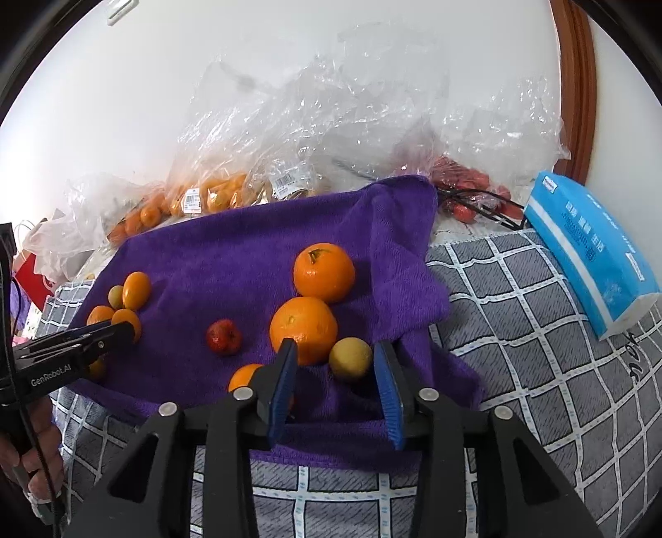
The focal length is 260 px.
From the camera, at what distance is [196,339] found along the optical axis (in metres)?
0.173

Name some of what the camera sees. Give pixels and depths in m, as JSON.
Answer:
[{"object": "yellowish fruit", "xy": [350, 358], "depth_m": 0.126}, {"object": "big orange", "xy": [303, 329], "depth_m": 0.134}]

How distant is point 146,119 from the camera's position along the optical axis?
0.987ft

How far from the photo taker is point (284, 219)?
0.244 m

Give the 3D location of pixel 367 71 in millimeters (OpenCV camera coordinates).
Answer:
(45, -302, 272)

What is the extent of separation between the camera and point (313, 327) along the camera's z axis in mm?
135

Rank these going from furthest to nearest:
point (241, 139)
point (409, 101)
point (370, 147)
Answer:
point (241, 139), point (370, 147), point (409, 101)

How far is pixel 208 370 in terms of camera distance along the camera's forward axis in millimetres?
153

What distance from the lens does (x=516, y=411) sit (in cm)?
9.9

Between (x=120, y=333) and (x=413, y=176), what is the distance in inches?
11.60

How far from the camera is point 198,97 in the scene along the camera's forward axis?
0.239 metres

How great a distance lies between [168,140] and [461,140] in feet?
1.580

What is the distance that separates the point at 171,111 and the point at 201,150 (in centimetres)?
13.5

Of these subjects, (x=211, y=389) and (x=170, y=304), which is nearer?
(x=211, y=389)

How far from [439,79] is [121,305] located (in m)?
0.376

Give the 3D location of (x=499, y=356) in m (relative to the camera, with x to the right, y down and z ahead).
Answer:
(0.097, 0.045, 0.125)

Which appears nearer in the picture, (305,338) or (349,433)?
(349,433)

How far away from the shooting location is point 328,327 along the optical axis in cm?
13.8
